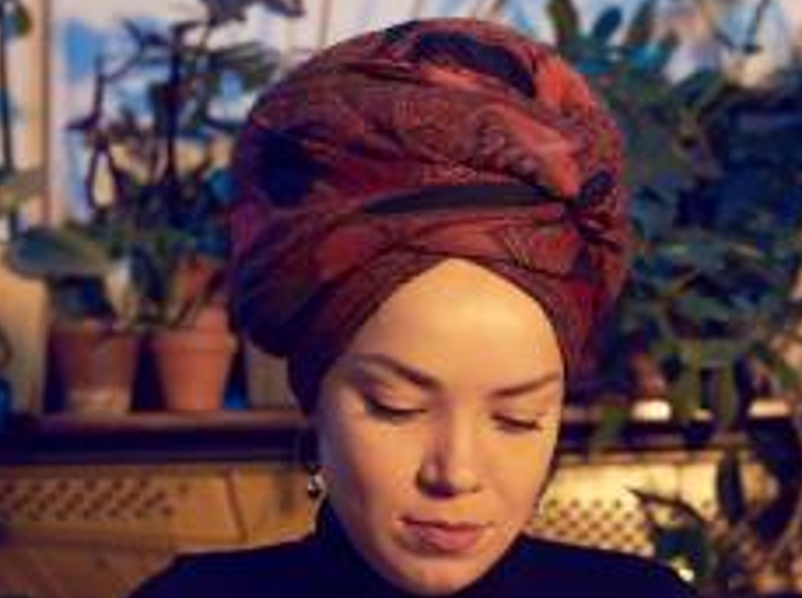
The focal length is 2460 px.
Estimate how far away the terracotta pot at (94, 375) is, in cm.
320.9
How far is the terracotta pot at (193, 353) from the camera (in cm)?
321.5
